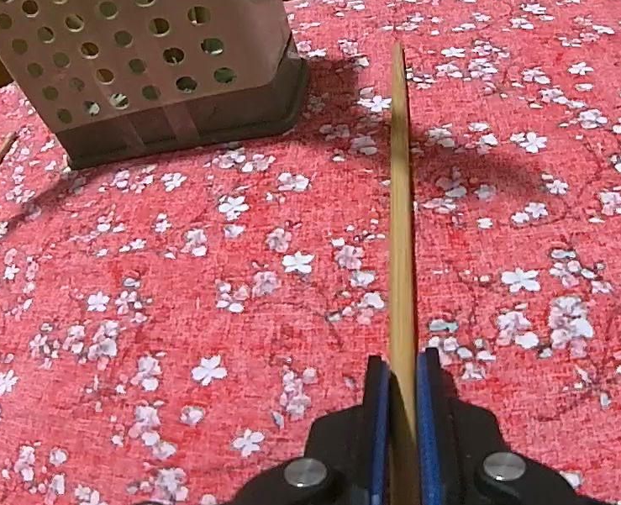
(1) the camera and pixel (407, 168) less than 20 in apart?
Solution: yes
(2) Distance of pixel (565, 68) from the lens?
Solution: Pixel (565, 68) sits about 19.5 cm away.
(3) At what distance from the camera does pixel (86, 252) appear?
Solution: Around 20.0 cm.
